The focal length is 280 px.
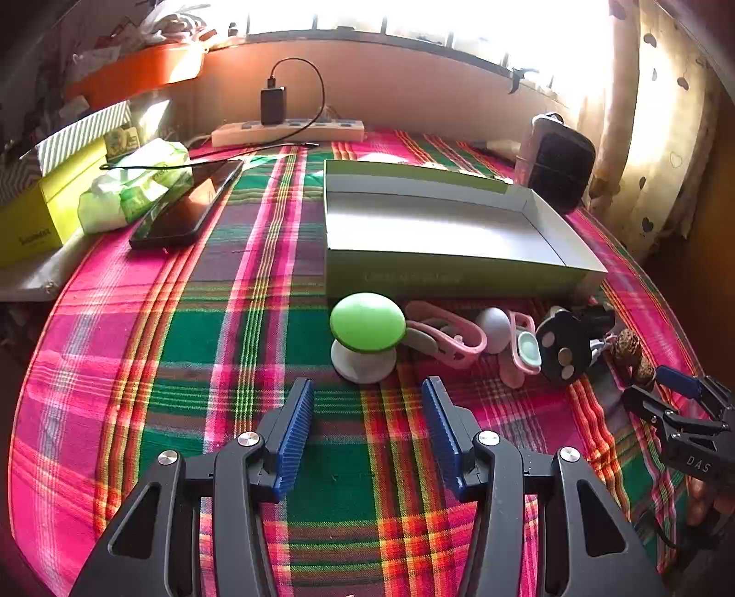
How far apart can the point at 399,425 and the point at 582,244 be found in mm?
242

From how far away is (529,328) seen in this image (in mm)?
149

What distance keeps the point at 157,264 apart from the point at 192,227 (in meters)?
0.041

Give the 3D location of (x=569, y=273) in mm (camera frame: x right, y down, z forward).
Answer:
(156, -30, 176)

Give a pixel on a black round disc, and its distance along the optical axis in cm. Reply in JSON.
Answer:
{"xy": [564, 354], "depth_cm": 13.4}

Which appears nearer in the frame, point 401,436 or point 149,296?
point 401,436

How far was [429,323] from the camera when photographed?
0.148 m

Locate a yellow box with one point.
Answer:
(42,216)

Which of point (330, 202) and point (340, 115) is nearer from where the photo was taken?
point (330, 202)

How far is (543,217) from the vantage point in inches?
10.24

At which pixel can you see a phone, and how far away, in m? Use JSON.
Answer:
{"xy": [189, 207], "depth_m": 0.217}

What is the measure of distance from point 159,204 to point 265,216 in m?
0.128

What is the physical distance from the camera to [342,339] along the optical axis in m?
0.117

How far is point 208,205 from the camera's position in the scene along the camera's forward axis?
0.686ft

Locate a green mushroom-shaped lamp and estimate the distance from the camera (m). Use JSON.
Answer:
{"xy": [366, 329], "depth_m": 0.121}

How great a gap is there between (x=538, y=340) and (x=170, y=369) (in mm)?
209

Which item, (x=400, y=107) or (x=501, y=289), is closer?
(x=501, y=289)

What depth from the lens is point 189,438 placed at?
10.4 cm

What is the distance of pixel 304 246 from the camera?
0.198m

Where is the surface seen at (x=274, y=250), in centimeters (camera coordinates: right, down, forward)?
(-6.7, -4.4, 19.3)

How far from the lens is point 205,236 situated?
0.198 m
